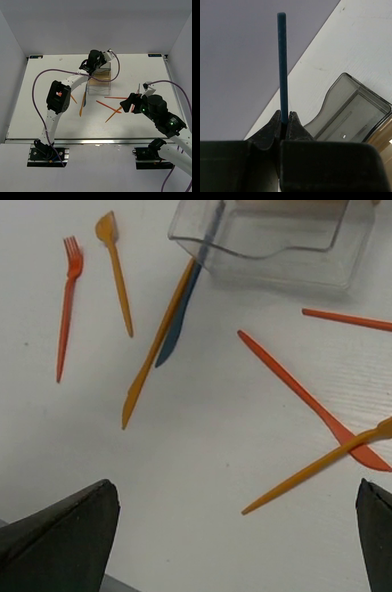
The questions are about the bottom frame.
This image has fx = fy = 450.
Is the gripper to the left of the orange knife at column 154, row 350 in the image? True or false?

false

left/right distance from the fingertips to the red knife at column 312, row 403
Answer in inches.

2.1 in to the right

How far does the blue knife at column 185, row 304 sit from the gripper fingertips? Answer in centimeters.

34.8 cm

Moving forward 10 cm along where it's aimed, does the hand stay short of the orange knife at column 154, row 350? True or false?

true

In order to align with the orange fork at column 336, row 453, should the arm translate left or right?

right

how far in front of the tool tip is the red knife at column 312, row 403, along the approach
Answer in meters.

0.178 m

